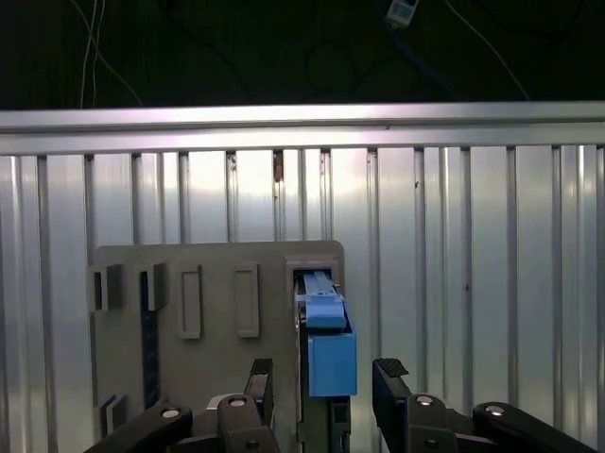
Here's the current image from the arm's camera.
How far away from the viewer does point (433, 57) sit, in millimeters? 1104mm from the camera.
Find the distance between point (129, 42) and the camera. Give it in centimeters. 110.1cm, roughly.
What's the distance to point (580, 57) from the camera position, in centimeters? 111.3cm.
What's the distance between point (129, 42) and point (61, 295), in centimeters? approx 104.3cm
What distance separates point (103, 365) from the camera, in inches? Point (103, 365) sits about 12.1in away.
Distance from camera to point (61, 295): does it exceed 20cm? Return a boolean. true
